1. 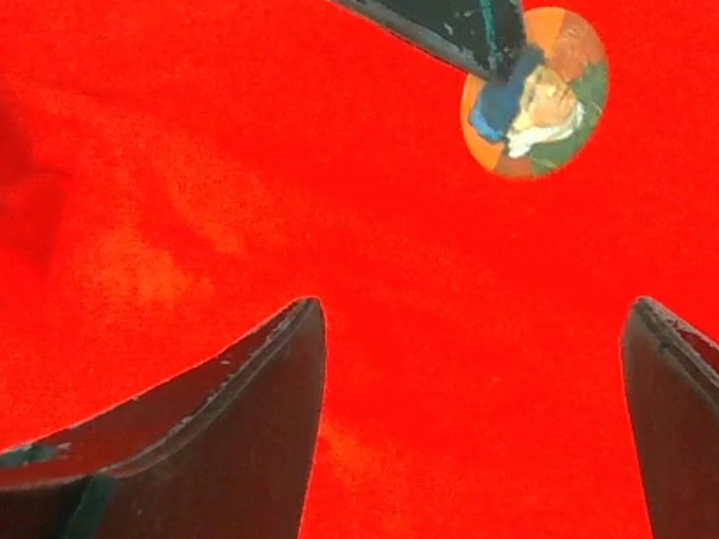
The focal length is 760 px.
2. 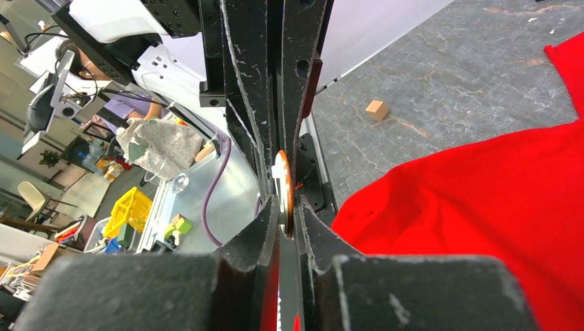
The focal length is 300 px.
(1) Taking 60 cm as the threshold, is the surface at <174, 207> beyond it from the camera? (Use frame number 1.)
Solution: No
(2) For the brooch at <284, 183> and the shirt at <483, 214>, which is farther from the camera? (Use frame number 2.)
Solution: The shirt
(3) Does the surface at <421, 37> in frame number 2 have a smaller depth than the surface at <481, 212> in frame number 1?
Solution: No
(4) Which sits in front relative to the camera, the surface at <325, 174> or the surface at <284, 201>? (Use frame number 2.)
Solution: The surface at <284, 201>
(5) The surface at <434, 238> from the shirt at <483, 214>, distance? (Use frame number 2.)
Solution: ~5.7 cm
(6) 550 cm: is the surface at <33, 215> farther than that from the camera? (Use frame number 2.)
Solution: No
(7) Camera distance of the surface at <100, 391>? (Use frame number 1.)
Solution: ~27.5 cm
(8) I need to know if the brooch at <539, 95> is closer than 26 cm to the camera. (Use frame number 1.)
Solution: Yes
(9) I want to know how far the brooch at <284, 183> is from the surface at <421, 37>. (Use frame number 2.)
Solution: ~58.2 cm
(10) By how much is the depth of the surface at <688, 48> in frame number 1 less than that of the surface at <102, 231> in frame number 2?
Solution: 261.5 cm
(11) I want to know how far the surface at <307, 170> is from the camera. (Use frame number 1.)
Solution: ~27.6 cm
